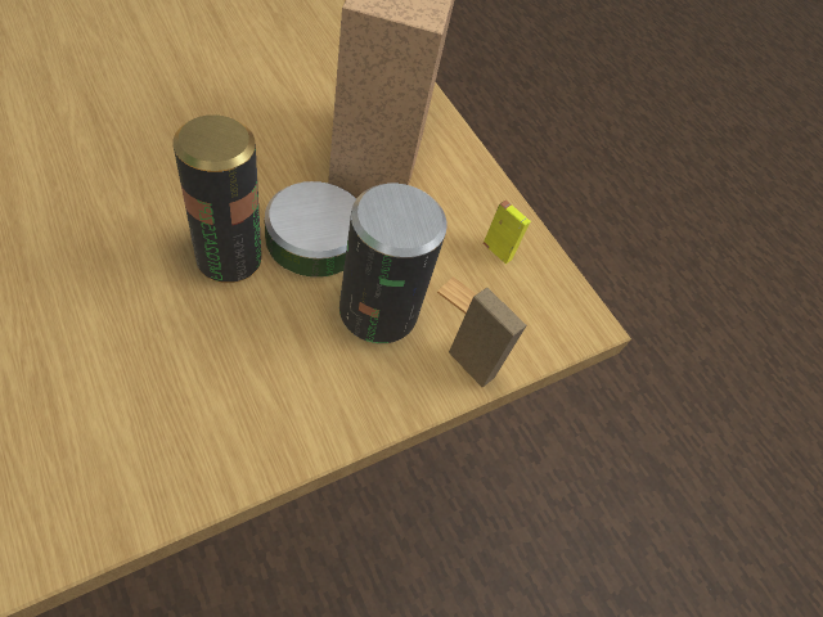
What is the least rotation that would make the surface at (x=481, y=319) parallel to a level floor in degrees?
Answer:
90
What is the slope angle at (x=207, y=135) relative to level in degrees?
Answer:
0
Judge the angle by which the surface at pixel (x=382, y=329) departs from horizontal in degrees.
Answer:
90
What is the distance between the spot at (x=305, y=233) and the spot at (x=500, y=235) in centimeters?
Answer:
17.4
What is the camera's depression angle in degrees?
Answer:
55
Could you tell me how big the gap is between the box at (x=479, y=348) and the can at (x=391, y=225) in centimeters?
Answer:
3.5
